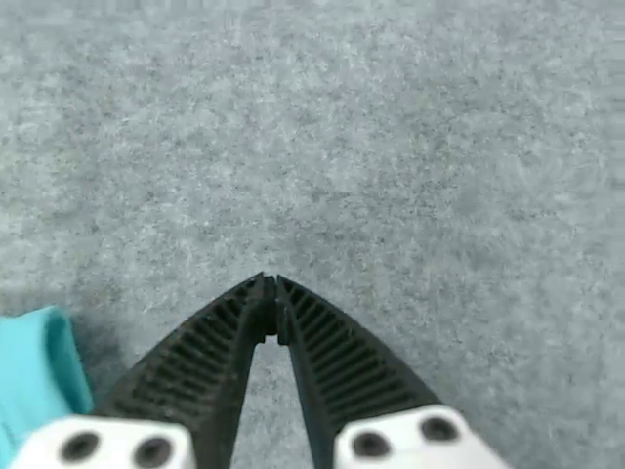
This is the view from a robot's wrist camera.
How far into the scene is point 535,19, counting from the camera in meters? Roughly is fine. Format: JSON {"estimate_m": 0.22}
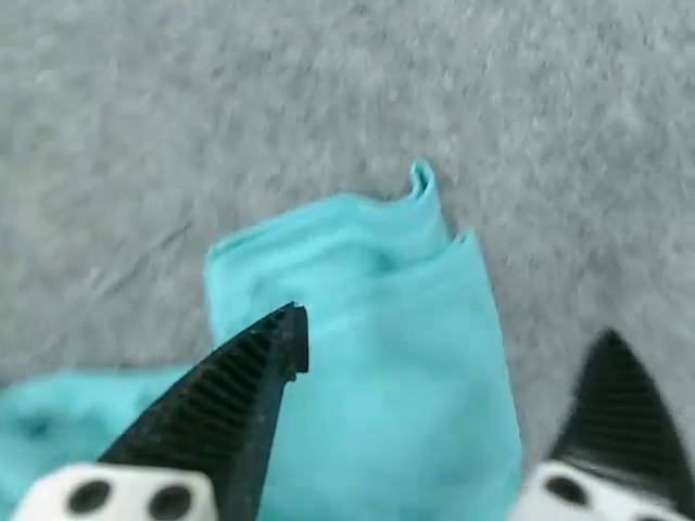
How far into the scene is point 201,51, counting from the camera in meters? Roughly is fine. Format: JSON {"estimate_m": 0.15}
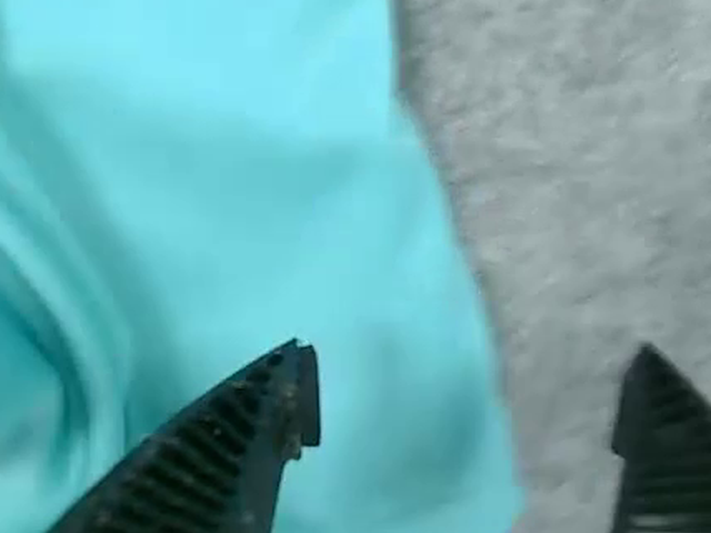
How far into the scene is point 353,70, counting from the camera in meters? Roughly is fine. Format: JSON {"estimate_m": 0.16}
